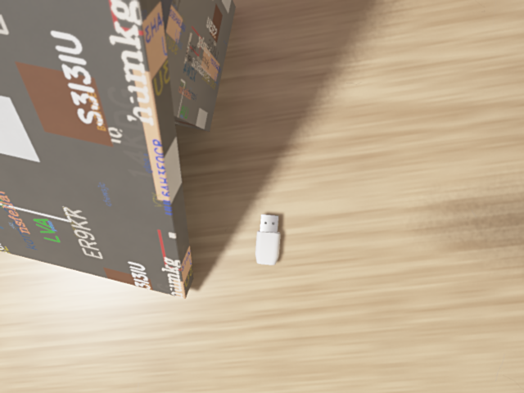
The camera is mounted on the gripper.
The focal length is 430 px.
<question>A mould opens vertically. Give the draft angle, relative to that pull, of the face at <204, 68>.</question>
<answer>approximately 0 degrees</answer>
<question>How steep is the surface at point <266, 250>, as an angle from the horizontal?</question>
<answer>approximately 0 degrees</answer>
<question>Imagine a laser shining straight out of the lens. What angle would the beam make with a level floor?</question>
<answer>approximately 83 degrees</answer>
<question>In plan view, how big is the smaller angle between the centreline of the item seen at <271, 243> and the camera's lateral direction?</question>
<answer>approximately 85 degrees</answer>
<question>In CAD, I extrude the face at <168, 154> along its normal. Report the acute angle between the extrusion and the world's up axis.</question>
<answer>approximately 90 degrees</answer>
